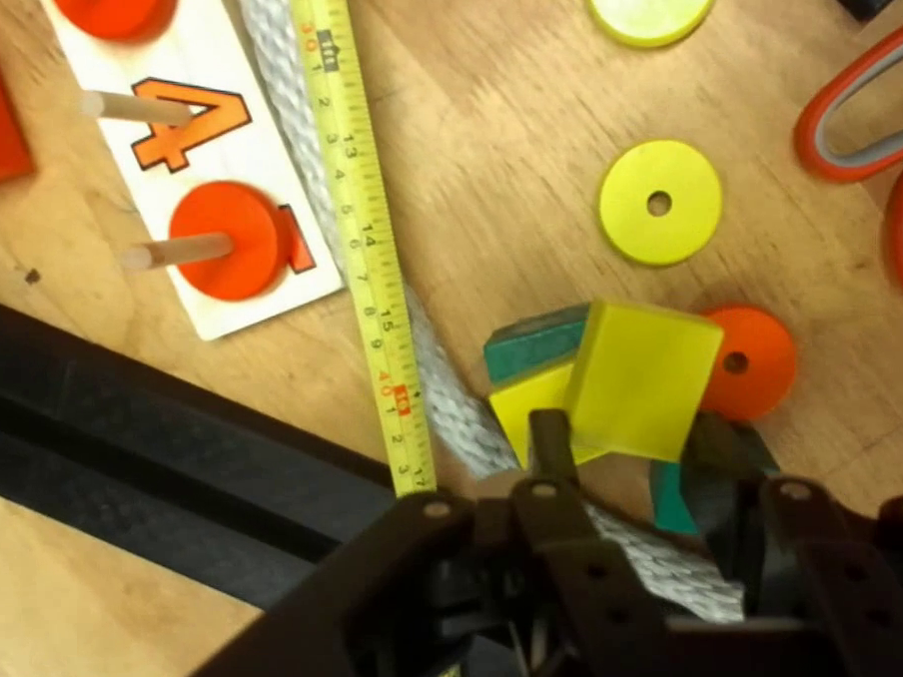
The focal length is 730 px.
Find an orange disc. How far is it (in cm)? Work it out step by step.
Location: (228, 208)
Edges: (178, 205), (278, 275)
Apparent span = √((278 − 178)² + (275 − 205)²) = 122 px
Real span ≈ 3.7 cm
Distance from the camera = focal length × real span ÷ apparent span = 730 × 3.7 ÷ 122 = 22.1 cm
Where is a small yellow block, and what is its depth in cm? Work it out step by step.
Location: (649, 345)
Edges: (617, 452), (661, 308)
Apparent span = √((661 − 617)² + (452 − 308)²) = 151 px
Real span ≈ 3.4 cm
Distance from the camera = focal length × real span ÷ apparent span = 730 × 3.4 ÷ 151 = 16.4 cm
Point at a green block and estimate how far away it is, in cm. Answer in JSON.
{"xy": [538, 340], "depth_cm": 21.2}
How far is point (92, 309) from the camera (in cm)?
26.0
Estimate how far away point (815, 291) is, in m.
0.23
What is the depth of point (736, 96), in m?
0.22
